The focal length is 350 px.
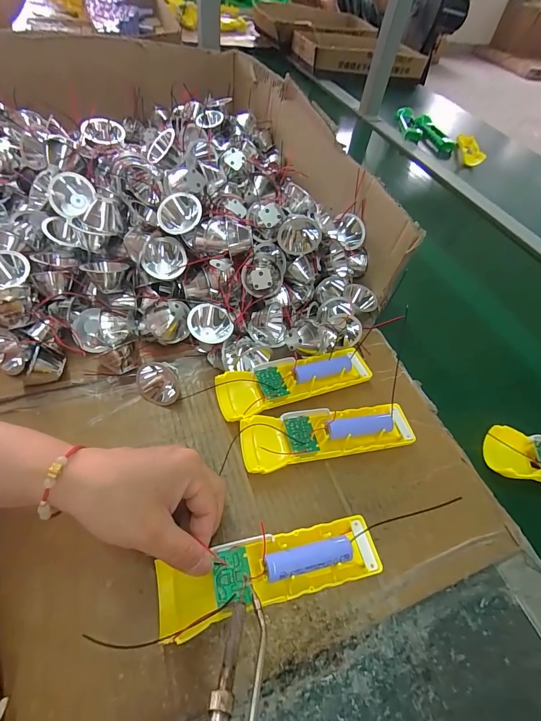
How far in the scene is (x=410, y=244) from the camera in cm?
35.6

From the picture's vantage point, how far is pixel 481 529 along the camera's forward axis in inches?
11.59

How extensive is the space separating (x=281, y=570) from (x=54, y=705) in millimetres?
156

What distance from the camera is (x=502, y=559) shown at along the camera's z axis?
283 mm

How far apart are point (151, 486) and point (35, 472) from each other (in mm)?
65

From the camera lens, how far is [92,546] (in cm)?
26.4

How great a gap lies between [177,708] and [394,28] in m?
1.07

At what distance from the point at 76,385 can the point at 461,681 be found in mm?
383

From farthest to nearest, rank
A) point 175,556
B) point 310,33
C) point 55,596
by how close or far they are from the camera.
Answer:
1. point 310,33
2. point 55,596
3. point 175,556

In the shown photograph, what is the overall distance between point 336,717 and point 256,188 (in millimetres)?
440

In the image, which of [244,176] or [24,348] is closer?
[24,348]

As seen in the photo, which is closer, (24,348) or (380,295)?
(24,348)

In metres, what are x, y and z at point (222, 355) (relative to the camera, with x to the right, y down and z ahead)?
(-0.049, -0.005, 0.359)

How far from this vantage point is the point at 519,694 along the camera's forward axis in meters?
0.24

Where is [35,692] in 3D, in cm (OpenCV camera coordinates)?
(-14.4, 20.4, 21.8)

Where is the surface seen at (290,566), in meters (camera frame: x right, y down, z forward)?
(0.014, 0.144, 0.247)

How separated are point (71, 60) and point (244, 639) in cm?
76.8

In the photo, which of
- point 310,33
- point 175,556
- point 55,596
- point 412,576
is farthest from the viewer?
point 310,33

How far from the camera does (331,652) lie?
246mm

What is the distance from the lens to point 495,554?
285mm

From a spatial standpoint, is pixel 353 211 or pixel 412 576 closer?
pixel 412 576

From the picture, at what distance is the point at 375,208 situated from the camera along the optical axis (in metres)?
0.40

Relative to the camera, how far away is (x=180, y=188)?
33.7cm
